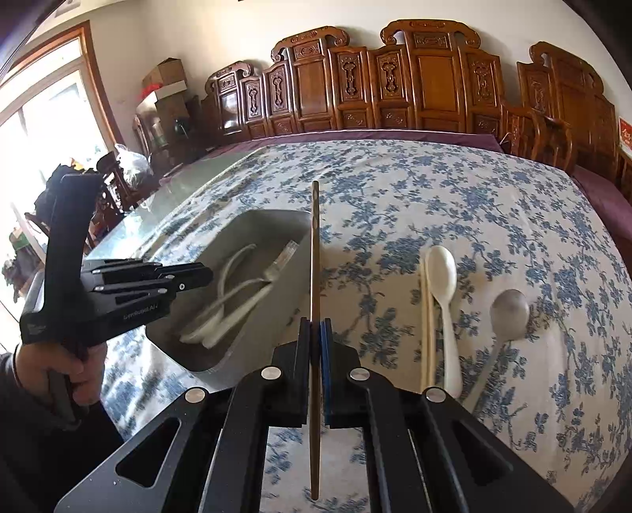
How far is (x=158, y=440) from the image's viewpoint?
0.04 metres

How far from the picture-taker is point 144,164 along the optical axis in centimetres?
146.9

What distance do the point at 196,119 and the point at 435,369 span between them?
7.514 ft

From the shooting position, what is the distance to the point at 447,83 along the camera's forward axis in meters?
0.80

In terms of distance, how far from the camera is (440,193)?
1.144 ft

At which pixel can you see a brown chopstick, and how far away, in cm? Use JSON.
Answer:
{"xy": [315, 245], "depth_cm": 15.2}

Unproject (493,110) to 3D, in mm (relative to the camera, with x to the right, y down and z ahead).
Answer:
(857, -748, 744)

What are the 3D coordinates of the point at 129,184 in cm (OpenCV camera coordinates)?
(-142.1, -63.0, 138.8)

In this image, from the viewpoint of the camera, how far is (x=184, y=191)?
2.145 feet

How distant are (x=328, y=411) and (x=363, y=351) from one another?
0.462ft

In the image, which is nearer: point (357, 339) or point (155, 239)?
point (357, 339)

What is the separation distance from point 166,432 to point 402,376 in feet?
0.57

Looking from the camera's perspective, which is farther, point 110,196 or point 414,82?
point 110,196

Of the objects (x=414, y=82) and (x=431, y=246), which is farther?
(x=414, y=82)

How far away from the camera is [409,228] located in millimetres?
301

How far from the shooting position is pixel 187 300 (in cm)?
25.1

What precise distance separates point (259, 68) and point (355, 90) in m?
0.74

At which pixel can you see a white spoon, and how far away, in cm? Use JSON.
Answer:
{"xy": [442, 276], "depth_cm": 22.7}

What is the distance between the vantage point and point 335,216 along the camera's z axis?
0.36 meters

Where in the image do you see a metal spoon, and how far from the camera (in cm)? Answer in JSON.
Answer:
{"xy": [510, 312], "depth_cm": 16.7}
